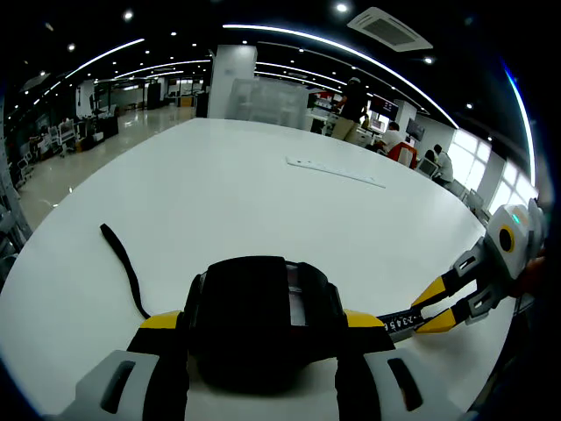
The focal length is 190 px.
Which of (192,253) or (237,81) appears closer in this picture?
(192,253)

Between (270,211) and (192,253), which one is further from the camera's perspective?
(270,211)

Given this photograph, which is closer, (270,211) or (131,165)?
(270,211)

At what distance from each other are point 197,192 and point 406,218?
16.60 inches

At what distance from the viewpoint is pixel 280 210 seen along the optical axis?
0.918 ft

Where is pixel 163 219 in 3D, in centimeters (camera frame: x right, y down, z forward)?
(-15.0, -0.3, 22.6)

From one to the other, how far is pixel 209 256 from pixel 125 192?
0.768 feet

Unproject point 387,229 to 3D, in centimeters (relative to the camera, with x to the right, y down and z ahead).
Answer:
(20.7, 1.3, 28.6)

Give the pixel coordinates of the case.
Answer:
(260,321)

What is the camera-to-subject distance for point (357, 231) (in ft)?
0.88

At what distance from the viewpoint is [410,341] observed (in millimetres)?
124

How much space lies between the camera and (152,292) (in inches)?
5.63

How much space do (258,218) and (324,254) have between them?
102 millimetres

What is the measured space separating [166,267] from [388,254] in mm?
290

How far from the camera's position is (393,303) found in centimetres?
17.0

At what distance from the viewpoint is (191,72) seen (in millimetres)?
4176

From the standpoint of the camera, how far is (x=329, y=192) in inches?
13.93

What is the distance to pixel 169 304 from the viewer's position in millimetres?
139
